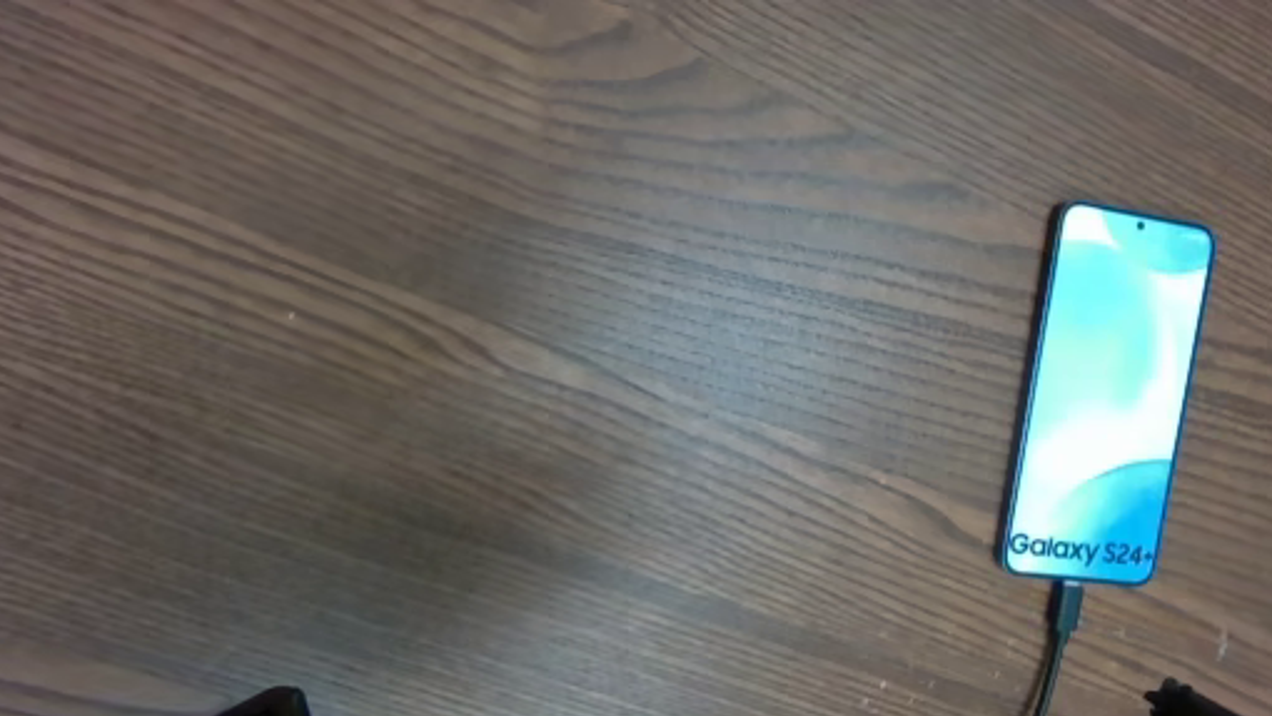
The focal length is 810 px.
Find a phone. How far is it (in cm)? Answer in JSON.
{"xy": [1133, 258], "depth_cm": 33.7}
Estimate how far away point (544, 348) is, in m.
0.302
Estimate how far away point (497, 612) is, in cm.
31.0
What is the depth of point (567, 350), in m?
0.304
